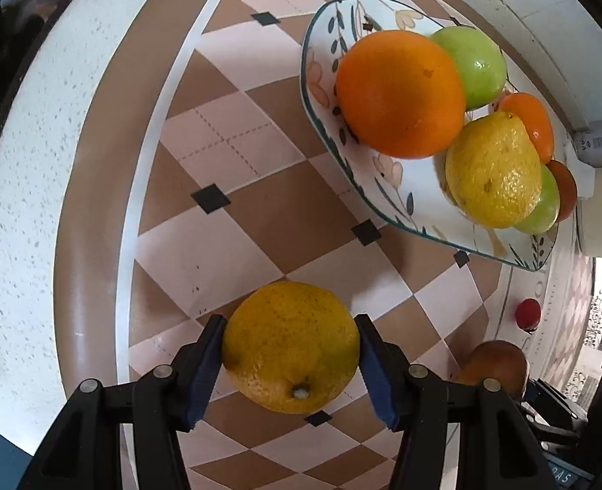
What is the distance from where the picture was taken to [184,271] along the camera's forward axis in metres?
0.119

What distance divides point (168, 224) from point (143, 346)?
66 mm

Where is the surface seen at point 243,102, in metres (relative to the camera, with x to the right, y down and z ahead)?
(-0.029, -0.073, 0.120)

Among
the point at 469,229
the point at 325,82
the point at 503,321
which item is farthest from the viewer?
the point at 503,321

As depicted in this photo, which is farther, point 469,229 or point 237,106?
point 469,229

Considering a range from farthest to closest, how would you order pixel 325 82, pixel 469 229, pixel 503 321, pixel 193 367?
pixel 503 321 > pixel 469 229 > pixel 325 82 > pixel 193 367

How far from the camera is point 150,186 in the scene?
112mm

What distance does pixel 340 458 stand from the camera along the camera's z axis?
15.2 centimetres

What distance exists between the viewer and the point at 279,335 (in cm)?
8.5

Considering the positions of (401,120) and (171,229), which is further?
(171,229)

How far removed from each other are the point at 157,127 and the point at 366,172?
0.348ft

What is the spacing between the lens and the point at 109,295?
4.27 inches

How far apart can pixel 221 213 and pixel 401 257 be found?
0.340 ft

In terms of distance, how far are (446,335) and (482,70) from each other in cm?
17.4

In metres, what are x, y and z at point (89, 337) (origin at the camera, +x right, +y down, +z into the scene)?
(-0.116, 0.051, 0.105)

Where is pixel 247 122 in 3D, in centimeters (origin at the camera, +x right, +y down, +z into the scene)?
(-2.6, -6.2, 12.2)

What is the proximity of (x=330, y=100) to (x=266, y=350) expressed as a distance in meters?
0.113

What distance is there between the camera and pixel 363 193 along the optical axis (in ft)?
0.354

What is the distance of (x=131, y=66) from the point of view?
101 millimetres

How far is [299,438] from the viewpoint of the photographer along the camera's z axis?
0.142 metres

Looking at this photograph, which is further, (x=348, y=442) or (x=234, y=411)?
(x=348, y=442)

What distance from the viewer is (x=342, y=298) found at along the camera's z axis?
5.56 inches

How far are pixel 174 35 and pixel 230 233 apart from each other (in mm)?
125
